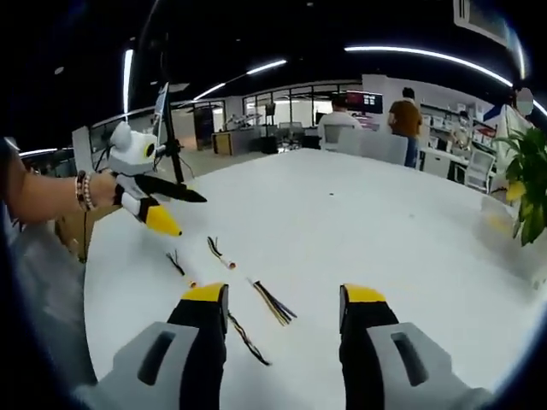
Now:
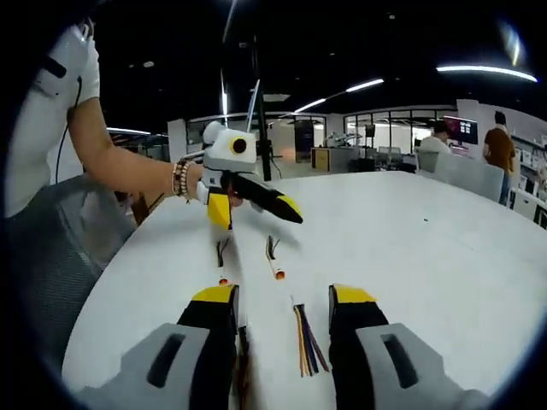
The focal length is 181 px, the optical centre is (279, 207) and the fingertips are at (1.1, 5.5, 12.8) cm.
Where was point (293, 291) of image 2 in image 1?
[248, 275]
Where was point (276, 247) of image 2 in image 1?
[217, 244]
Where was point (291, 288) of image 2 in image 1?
[245, 273]
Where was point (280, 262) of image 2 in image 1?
[227, 256]
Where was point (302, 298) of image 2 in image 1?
[256, 277]
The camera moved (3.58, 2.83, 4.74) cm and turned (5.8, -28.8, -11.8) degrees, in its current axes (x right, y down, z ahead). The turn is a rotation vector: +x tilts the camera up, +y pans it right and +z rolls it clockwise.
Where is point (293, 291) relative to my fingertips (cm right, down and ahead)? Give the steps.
In image 1: (248, 275)
Lens distortion: too large to triangulate
Estimated depth ≈ 16.7 cm
Right of the camera ≈ 1.4 cm
Down from the camera ≈ 8.4 cm
From the fingertips = (right, down, depth) − fingertips = (1.4, 8.4, 16.7) − (1.1, 5.5, 12.8) = (0.3, 2.9, 3.9) cm
Would closing now pinch that exact spot? no
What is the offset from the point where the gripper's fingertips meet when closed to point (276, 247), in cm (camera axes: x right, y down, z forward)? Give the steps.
In image 1: (217, 244)
Lens distortion: too large to triangulate
Estimated depth ≈ 25.0 cm
Right of the camera = (x − centre x) × depth ÷ focal length = (276 − 279) × 25.0 ÷ 181 = -0.4 cm
Down from the camera = (y − centre y) × depth ÷ focal length = (247 − 207) × 25.0 ÷ 181 = 5.5 cm
From the fingertips = (right, down, depth) − fingertips = (-0.4, 5.5, 25.0) − (1.1, 5.5, 12.8) = (-1.5, 0.0, 12.2) cm
Would closing now pinch that exact spot? no
